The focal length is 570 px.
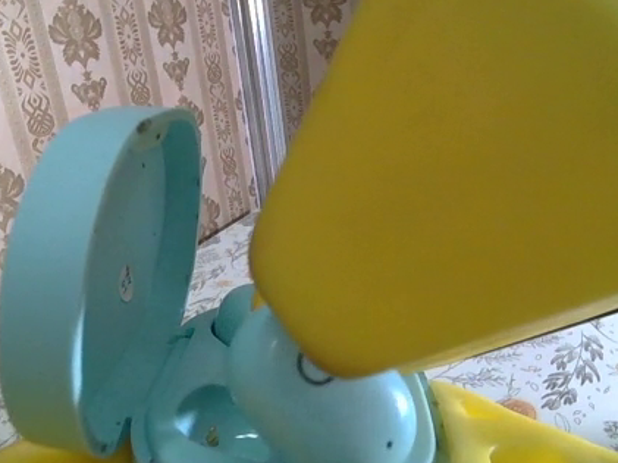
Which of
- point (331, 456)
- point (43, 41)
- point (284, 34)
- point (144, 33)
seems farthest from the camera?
point (284, 34)

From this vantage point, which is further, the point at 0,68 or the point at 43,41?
the point at 43,41

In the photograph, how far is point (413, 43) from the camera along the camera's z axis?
40 millimetres

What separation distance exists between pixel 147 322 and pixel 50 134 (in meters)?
0.557

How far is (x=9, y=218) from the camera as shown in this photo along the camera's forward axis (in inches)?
21.70

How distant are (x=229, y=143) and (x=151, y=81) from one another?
0.173m

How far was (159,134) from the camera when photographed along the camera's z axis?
77mm

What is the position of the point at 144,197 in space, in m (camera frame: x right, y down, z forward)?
(-0.025, -0.005, 0.084)

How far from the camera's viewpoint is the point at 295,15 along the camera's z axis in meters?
0.790

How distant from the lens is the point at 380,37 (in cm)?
4.1

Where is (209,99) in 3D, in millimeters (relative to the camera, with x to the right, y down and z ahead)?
(-140, -184, 786)

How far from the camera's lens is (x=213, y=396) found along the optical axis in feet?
0.245

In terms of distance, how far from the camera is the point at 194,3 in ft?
2.421

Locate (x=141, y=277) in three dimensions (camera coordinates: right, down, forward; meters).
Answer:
(-0.027, 0.007, 0.092)

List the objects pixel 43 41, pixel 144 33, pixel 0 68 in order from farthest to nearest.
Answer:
pixel 144 33 → pixel 43 41 → pixel 0 68

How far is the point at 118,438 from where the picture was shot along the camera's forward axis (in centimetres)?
6.6

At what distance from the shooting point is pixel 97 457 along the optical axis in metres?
0.061

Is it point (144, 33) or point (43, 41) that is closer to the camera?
point (43, 41)

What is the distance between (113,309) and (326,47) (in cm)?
75.7

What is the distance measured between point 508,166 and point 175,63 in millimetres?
740

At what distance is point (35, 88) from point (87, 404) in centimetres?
58.1

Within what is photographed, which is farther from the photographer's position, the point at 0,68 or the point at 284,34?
the point at 284,34

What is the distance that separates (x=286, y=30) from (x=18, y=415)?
0.810 metres
